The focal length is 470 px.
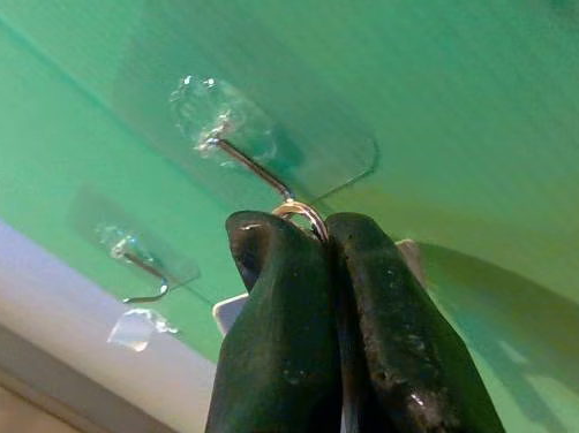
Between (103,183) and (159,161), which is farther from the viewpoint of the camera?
(103,183)

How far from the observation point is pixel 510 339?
11.5cm

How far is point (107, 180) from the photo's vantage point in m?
0.148

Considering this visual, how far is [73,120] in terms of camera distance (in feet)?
0.422

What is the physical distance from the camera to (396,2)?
6.8 centimetres

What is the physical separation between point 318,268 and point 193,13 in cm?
5.1

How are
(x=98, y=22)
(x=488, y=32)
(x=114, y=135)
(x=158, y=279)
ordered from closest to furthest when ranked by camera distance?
(x=488, y=32)
(x=98, y=22)
(x=114, y=135)
(x=158, y=279)

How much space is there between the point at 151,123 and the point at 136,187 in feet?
0.113

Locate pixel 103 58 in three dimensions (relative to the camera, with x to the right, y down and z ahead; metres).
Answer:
(-0.041, -0.035, 0.102)

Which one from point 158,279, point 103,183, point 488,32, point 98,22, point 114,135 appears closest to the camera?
point 488,32

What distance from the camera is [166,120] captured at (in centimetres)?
11.1

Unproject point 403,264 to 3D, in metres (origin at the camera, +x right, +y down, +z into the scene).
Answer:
(0.018, 0.008, 0.074)

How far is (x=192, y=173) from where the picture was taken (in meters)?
0.123

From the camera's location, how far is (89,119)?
0.409 feet

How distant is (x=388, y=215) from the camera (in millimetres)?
103

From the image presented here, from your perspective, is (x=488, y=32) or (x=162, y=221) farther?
(x=162, y=221)

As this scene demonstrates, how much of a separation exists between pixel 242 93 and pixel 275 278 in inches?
1.69

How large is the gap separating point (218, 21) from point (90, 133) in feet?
0.210

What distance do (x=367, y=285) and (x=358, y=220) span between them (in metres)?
0.020

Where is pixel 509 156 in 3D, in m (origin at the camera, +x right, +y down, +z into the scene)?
(0.037, -0.010, 0.078)

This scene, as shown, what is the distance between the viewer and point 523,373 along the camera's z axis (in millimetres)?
125

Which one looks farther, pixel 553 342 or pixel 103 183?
pixel 103 183
